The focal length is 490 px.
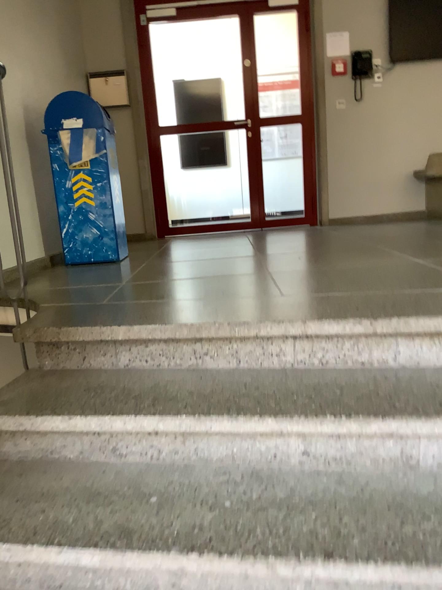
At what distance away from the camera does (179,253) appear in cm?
330

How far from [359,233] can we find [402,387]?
250 cm

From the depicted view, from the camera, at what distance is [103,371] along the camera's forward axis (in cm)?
165

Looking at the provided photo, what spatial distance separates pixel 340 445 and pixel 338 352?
12.9 inches

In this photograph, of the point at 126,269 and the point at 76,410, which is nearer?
the point at 76,410

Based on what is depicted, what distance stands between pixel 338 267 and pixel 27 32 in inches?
101

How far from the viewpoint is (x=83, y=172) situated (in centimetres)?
313

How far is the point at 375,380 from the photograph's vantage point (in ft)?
4.67

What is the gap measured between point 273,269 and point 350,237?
1.29 m

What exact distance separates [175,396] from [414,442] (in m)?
0.65

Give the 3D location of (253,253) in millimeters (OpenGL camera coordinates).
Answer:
(204, 215, -2998)

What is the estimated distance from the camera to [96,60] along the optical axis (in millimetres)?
4695

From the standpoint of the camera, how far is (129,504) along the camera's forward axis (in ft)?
3.93

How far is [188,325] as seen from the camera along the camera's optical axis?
1559mm

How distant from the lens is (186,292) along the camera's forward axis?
203 centimetres

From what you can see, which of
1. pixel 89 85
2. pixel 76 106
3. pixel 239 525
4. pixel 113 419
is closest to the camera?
pixel 239 525

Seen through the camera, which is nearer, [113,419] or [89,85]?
[113,419]

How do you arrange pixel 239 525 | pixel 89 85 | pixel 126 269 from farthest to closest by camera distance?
pixel 89 85, pixel 126 269, pixel 239 525

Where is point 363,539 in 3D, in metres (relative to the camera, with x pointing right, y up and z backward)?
(0.31, -0.53, -1.04)

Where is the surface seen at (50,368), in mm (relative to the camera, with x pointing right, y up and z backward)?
(-591, -279, -1701)

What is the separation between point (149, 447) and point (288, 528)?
48 centimetres

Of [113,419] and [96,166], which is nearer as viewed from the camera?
[113,419]

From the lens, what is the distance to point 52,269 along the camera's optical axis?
10.0 ft
